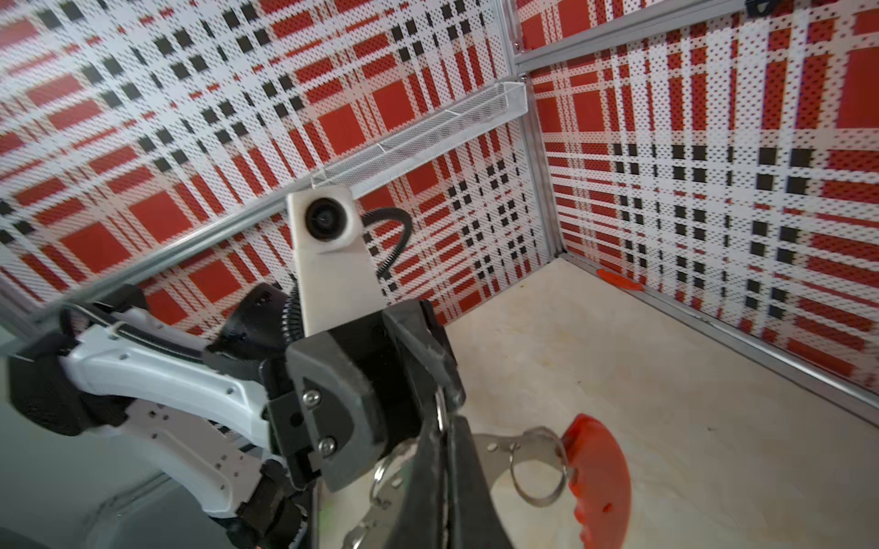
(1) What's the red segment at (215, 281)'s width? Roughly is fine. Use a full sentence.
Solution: To grasp the red segment at (215, 281), the gripper must open about 7 cm.
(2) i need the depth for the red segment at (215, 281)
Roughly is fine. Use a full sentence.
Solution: The depth of the red segment at (215, 281) is 63 cm.
